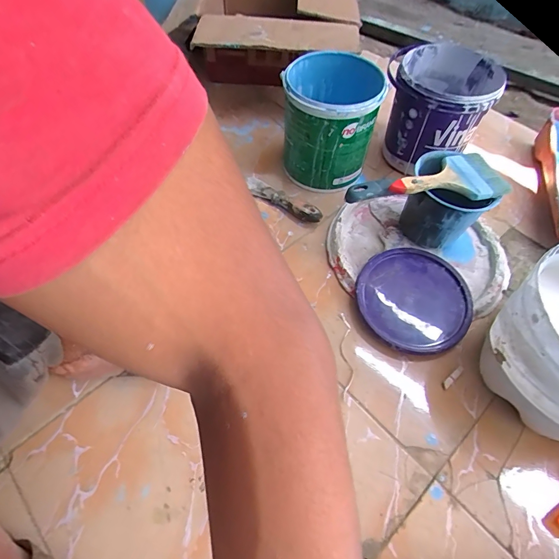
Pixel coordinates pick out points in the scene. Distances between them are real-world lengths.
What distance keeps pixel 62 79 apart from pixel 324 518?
0.171 m

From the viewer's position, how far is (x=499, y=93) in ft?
2.089

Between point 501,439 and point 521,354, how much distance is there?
150 mm

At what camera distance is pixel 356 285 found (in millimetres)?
606

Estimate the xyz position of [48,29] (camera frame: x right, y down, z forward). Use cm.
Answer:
(-6.4, -6.9, 10.0)

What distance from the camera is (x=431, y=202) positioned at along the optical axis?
1.886 feet

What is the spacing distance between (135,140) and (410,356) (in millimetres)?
535

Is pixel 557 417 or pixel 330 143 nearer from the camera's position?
pixel 557 417

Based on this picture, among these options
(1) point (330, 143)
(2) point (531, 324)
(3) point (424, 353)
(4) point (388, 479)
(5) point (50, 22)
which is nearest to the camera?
(5) point (50, 22)

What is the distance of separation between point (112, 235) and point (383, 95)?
0.657 meters

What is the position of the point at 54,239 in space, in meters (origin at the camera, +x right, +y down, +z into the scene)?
(-0.064, -0.011, 0.104)

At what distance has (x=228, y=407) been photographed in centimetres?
14.3

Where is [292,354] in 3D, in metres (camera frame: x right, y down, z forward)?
(0.005, 0.031, 0.150)

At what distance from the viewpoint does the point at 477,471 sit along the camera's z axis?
1.596 ft

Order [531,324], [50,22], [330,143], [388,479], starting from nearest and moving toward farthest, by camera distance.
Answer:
[50,22], [531,324], [388,479], [330,143]

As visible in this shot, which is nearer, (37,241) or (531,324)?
(37,241)

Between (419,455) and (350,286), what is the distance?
26.8 cm

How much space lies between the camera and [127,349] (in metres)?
0.126

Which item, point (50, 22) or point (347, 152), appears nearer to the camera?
point (50, 22)

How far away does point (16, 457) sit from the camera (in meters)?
0.481

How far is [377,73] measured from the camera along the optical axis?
70.5 centimetres

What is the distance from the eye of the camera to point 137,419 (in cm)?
51.5
